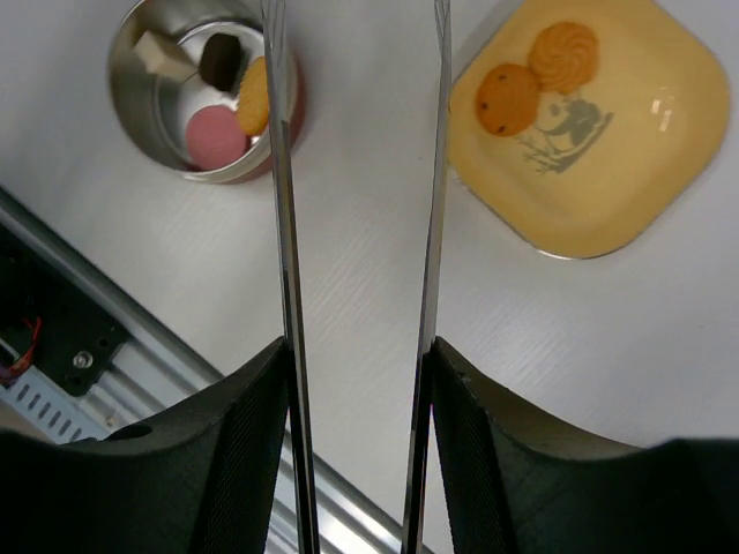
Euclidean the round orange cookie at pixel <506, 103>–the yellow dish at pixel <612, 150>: 75 mm
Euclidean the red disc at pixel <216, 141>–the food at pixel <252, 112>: 35 mm
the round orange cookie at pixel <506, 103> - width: 39 mm
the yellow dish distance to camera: 287 mm
